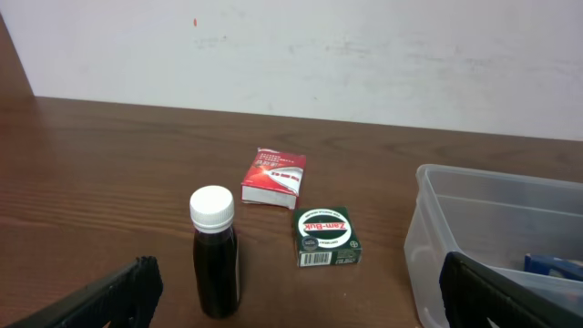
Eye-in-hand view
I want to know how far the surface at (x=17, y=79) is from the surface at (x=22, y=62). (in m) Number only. 0.036
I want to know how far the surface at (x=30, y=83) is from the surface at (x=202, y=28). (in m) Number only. 0.396
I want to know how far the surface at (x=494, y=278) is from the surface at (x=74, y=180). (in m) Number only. 0.463
